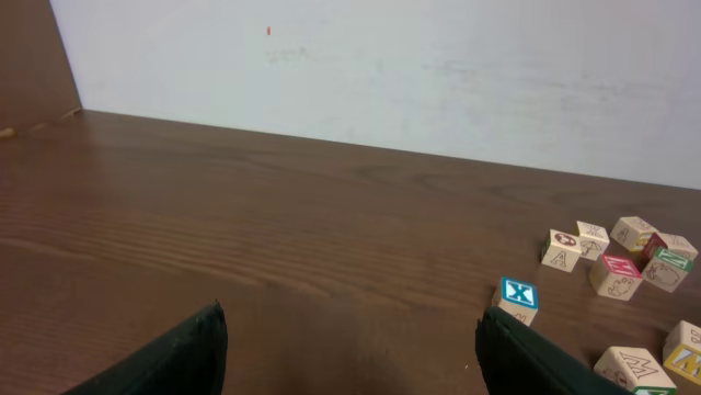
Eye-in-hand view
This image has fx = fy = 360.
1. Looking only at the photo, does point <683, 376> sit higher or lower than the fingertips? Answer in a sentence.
In the photo, point <683, 376> appears lower than the fingertips.
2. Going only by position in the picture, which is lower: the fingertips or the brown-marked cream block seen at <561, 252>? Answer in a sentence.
The fingertips are lower in the picture.
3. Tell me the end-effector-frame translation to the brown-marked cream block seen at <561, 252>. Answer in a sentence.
Shift 21.8 cm right, 14.2 cm down and 23.7 cm forward.
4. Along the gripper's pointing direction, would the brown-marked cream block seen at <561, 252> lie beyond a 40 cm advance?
no
